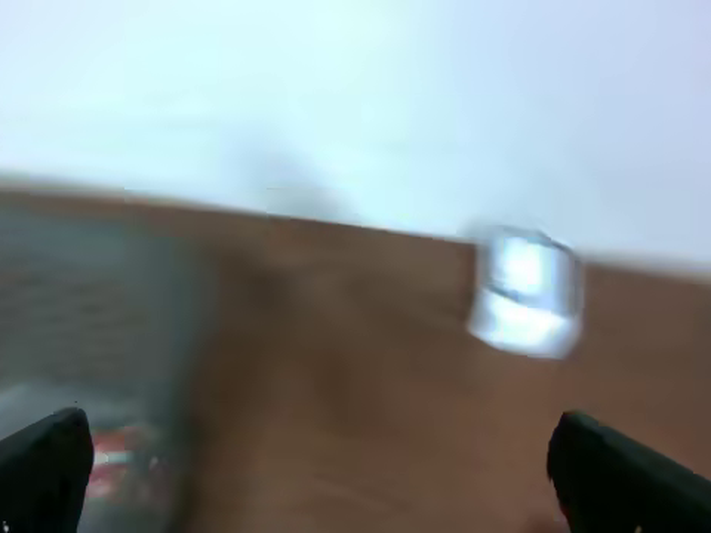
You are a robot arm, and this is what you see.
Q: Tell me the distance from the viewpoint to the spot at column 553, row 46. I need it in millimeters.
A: 440 mm
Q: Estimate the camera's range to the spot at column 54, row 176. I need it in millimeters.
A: 623 mm
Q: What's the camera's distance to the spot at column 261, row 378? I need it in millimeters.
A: 525 mm
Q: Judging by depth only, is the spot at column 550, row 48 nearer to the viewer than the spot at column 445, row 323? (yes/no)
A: yes
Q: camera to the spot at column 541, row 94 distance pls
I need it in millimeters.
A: 478 mm
